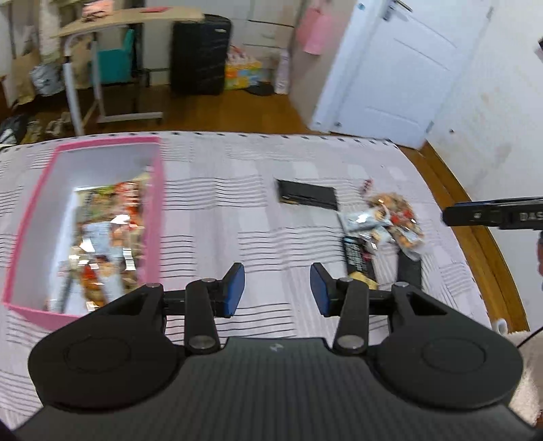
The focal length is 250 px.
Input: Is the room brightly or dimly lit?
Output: The room is brightly lit, and the cloth shows up clearly.
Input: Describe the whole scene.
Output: A wide surface covered in a white and grey checked cloth holds a pink-rimmed white container with colourful packets inside, and more packets and dark flat items lie to the right. A black gripper reaches in from the bottom edge. Behind the surface is a brown floor with assorted household items.
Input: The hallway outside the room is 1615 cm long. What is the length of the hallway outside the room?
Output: 1615 cm
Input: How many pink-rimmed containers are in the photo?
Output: There is one pink-rimmed container.
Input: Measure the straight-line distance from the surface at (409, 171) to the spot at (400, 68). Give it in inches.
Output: That's roughly 39.3 in.
